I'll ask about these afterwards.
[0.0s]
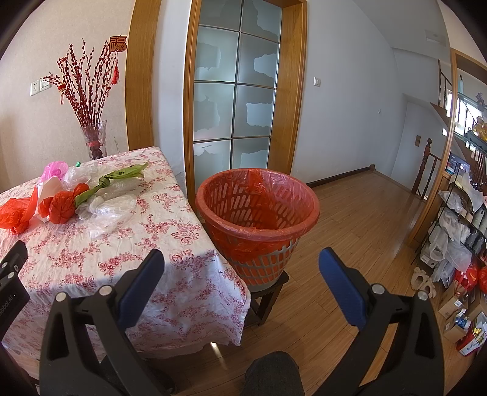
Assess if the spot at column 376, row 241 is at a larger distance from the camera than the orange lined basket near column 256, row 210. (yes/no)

Yes.

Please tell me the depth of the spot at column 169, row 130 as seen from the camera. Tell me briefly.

About 1.07 m from the camera.

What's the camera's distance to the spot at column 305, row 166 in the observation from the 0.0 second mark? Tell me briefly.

Somewhere near 1.97 m.

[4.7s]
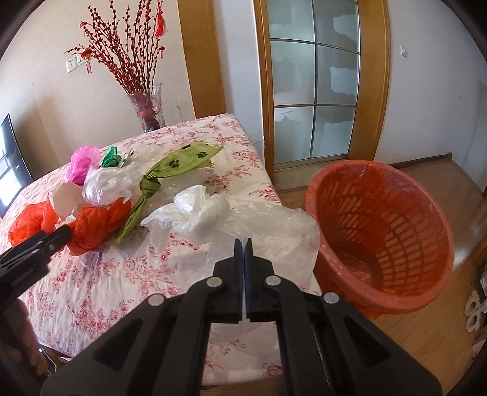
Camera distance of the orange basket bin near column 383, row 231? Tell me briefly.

That's 0.34 m.

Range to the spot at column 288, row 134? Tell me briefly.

The depth is 1.42 m.

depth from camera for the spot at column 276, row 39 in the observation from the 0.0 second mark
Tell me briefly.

1.32 m.

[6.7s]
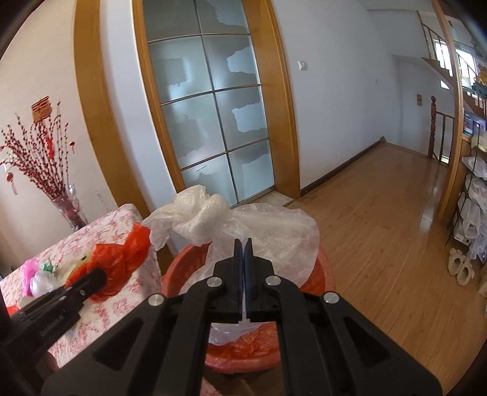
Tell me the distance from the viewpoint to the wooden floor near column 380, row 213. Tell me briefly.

I'd say 1.32 m.

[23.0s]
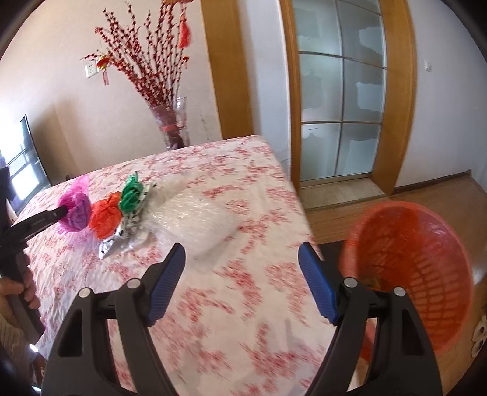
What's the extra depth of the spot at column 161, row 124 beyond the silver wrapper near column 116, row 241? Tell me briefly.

Around 0.33 m, I think.

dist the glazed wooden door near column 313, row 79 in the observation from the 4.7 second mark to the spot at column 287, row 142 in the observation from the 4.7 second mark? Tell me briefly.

About 0.58 m apart.

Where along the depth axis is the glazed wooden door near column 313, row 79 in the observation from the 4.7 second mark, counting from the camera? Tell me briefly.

That's 1.13 m.

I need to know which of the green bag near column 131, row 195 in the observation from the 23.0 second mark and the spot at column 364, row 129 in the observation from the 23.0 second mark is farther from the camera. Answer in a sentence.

The spot at column 364, row 129 in the observation from the 23.0 second mark is further.

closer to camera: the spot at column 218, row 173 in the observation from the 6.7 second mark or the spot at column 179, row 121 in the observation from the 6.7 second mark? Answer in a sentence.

The closer one is the spot at column 179, row 121 in the observation from the 6.7 second mark.

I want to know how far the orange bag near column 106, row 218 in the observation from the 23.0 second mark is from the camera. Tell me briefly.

Depth: 0.28 m.

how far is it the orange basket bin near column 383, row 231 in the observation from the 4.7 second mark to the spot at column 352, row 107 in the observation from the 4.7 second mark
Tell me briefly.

~1.48 m

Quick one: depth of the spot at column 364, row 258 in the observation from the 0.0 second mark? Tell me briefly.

Roughly 1.21 m from the viewpoint.

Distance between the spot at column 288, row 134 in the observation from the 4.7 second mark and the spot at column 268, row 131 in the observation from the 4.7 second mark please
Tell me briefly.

Just about 0.47 m.

